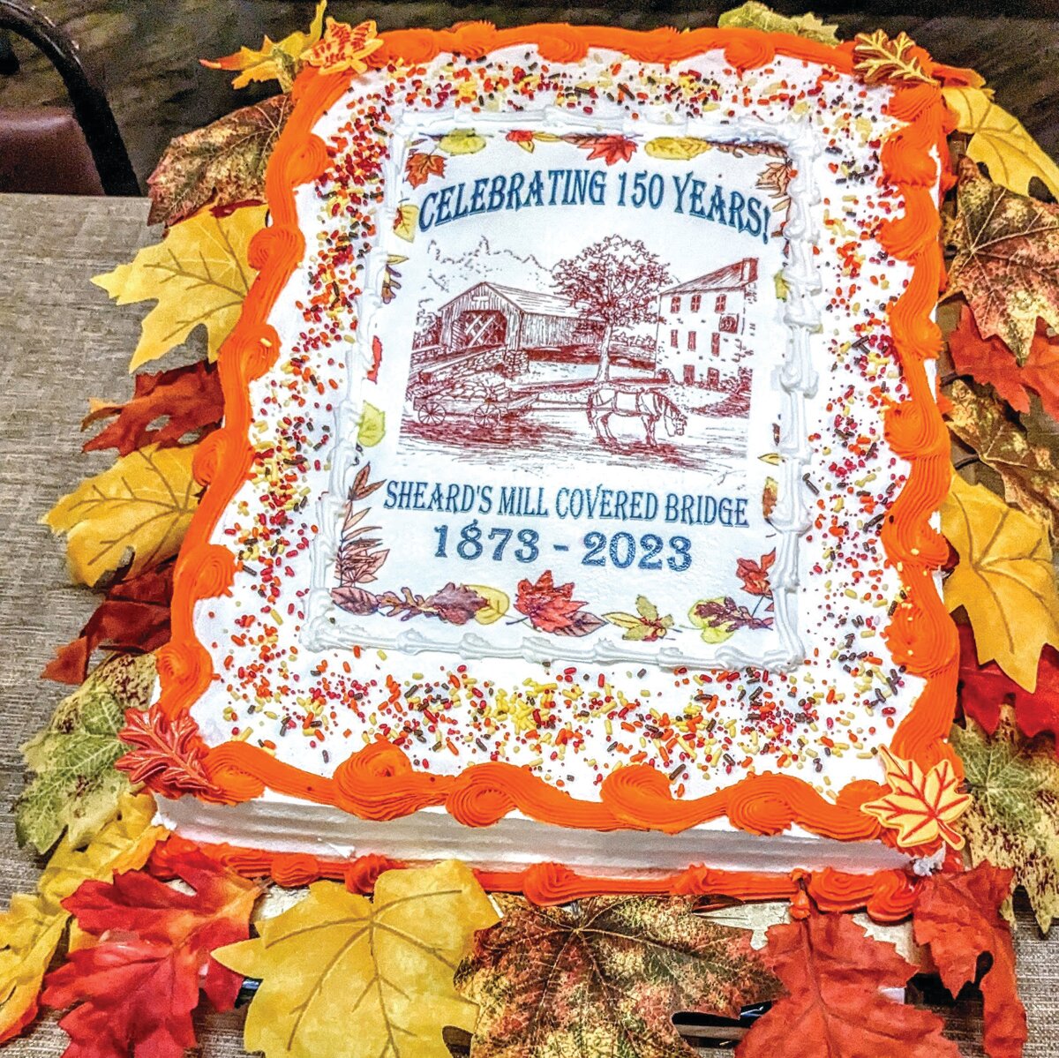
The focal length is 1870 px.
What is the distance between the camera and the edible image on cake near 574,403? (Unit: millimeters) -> That's 749 mm.
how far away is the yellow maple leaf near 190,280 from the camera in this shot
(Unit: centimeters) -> It's 82.0 cm away.
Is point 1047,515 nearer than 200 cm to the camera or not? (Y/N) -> Y
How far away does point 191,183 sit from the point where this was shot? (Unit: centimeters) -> It's 85.1 cm away.
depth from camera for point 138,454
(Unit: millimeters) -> Around 816 mm.
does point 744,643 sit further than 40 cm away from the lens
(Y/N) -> Y
